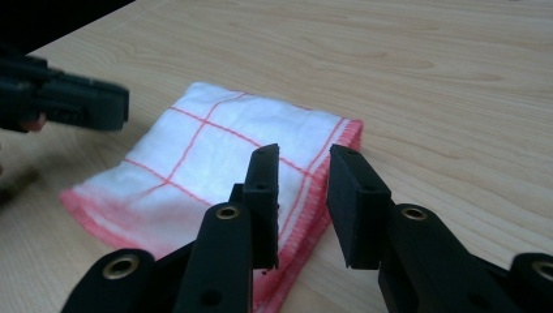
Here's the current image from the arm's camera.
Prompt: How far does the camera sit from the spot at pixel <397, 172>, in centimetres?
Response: ~17.7 centimetres

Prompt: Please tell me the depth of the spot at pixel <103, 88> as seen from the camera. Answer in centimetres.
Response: ~17.4 centimetres

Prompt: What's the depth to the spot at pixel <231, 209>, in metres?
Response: ~0.074 metres

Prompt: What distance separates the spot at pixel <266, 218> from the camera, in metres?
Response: ~0.077 metres

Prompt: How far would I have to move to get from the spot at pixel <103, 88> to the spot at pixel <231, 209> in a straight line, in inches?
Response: ~5.8 inches

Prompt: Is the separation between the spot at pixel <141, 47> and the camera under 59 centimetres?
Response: Yes

